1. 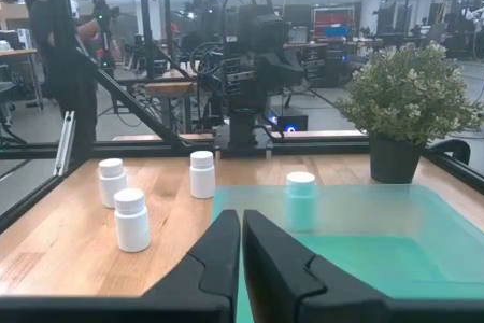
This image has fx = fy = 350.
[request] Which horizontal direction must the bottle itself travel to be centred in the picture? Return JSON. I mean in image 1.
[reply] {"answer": "right"}
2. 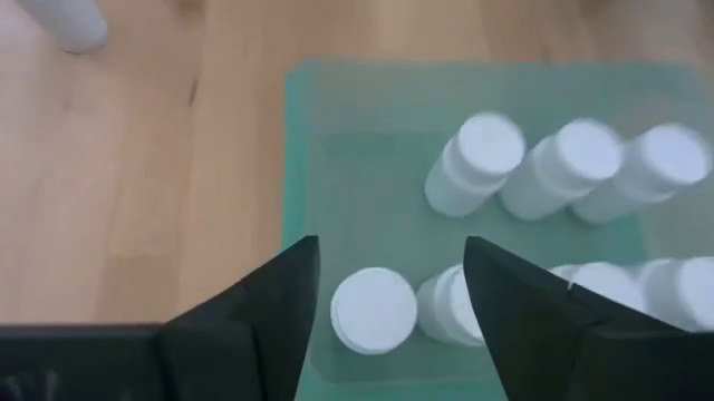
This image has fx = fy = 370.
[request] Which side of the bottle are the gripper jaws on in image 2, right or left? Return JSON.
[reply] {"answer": "left"}
